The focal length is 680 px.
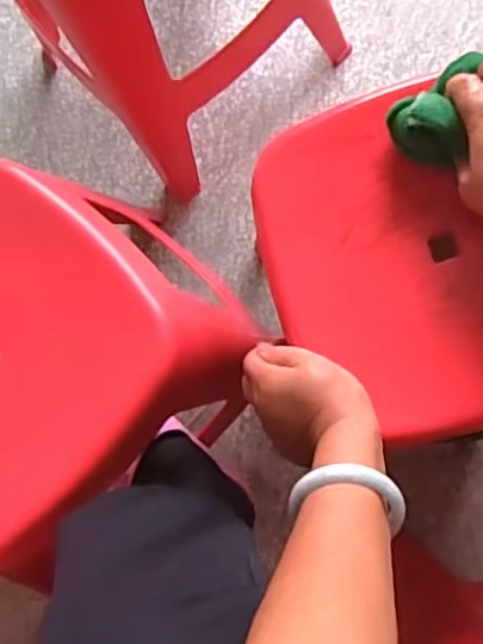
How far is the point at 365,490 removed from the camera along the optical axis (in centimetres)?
43.3

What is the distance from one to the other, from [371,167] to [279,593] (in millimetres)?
337

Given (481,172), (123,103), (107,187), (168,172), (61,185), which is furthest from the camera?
(107,187)

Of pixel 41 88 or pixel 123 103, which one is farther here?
pixel 41 88

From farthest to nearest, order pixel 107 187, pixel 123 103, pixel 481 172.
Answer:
pixel 107 187 > pixel 123 103 > pixel 481 172

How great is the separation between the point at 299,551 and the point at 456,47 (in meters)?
0.88

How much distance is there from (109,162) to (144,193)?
8.1 cm

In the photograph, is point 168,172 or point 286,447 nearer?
point 286,447

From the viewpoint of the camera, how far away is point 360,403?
50.4 cm

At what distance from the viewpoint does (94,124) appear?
1.08 meters

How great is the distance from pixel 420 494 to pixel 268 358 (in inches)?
20.50

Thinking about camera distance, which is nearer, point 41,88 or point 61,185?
point 61,185

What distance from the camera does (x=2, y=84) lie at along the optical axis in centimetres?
111.1

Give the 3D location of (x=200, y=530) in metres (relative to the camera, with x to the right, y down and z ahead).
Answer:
(-0.027, 0.143, 0.486)

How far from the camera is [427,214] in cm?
54.4

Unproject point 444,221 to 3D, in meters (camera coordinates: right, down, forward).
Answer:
(0.165, -0.082, 0.541)

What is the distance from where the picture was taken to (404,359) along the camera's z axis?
0.55 m

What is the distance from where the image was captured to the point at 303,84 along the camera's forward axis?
1041 mm

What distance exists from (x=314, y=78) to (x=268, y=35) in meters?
0.21

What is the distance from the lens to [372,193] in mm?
551

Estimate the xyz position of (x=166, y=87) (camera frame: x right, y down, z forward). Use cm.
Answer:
(-9.0, -28.3, 81.2)

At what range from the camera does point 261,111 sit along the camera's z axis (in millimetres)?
1047

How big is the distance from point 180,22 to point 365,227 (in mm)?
695
